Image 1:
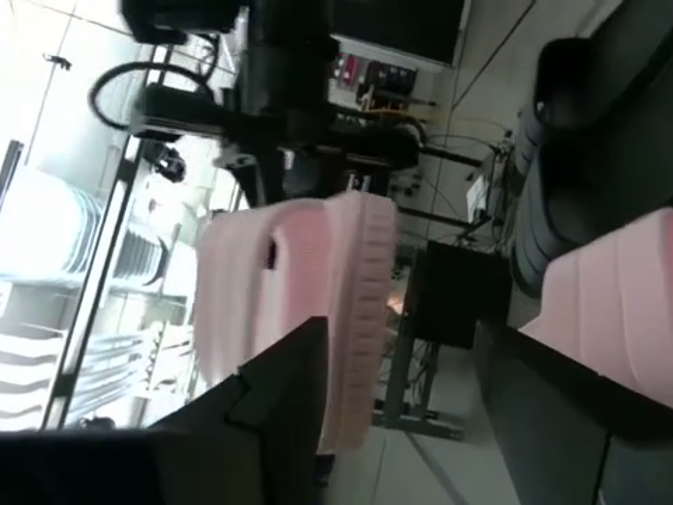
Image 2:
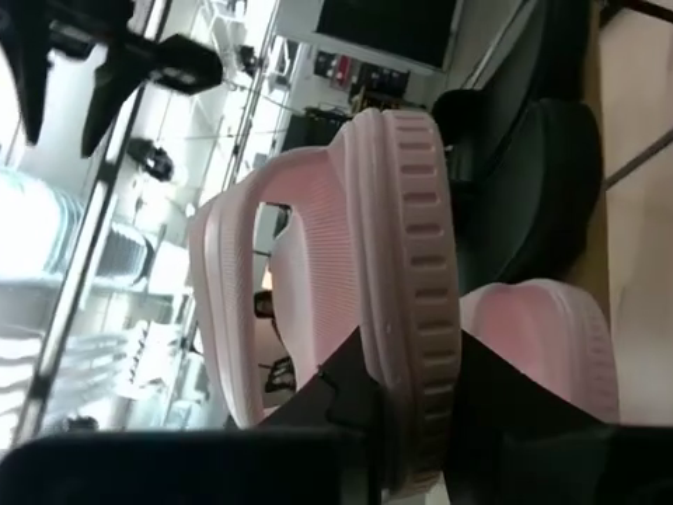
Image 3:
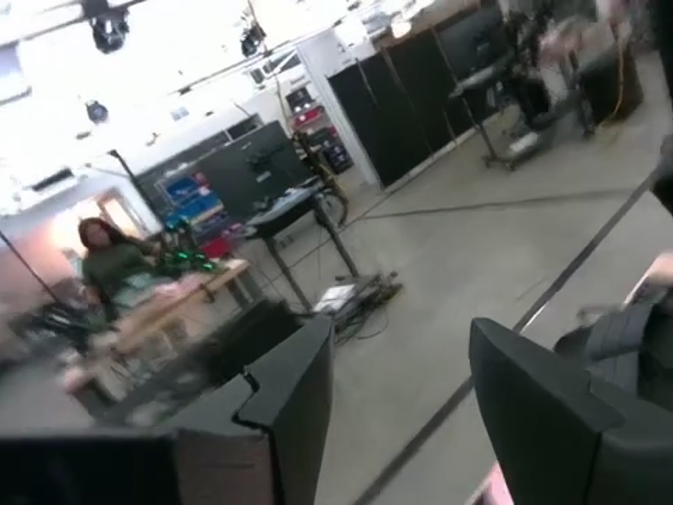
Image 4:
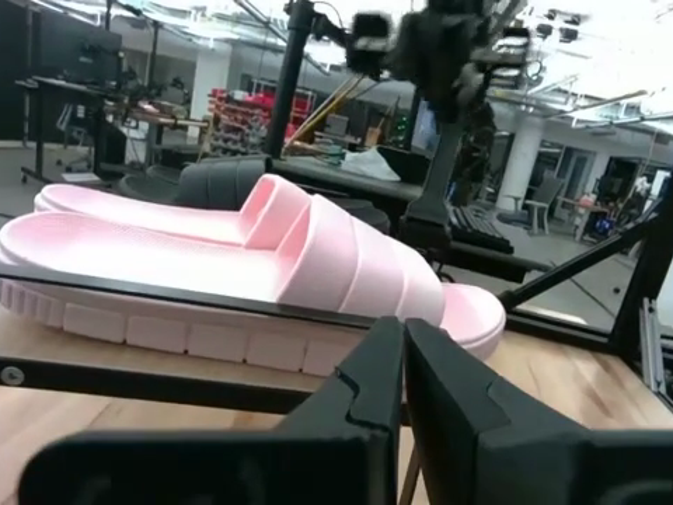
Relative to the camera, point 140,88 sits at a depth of 4.1 meters.
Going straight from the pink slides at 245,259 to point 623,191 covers 4.5 meters.
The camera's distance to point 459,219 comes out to 1.2 meters.
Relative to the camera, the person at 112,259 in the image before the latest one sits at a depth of 3.2 meters.
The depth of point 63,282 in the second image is 2.6 meters.
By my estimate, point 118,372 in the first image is 4.2 meters from the camera.
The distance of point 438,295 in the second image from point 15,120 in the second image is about 3.5 meters.
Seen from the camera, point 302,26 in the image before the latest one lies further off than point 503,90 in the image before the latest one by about 0.7 meters.
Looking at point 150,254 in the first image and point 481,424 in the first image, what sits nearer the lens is point 481,424 in the first image.
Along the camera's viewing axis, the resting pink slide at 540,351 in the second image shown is 0.2 meters out.
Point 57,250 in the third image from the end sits 2.8 meters from the camera.
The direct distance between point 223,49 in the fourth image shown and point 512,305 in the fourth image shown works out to 4.0 meters.
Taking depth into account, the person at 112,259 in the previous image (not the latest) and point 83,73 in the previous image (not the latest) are 2.2 meters apart.
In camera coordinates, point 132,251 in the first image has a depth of 3.8 meters.
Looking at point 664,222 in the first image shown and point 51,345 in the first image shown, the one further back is point 51,345 in the first image shown.
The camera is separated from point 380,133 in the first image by 0.3 meters.
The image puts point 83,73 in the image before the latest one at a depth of 4.3 meters.
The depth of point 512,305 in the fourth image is 0.8 meters.
